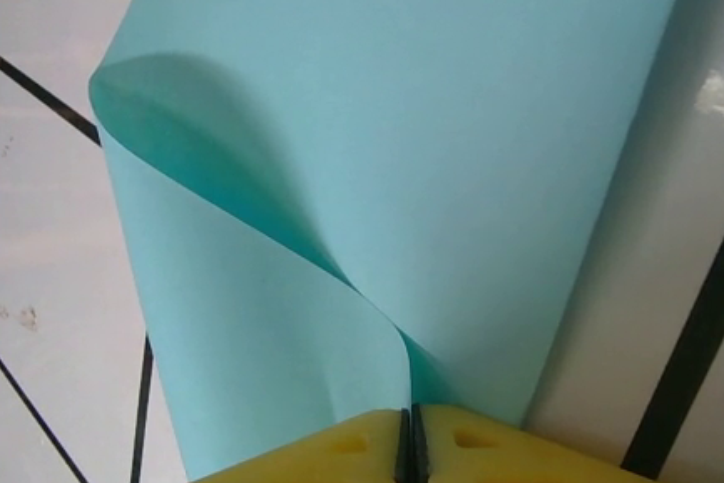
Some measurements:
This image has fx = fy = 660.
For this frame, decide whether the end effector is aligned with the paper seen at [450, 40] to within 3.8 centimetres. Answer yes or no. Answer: no
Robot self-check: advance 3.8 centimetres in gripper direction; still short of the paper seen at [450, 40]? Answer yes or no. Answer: no
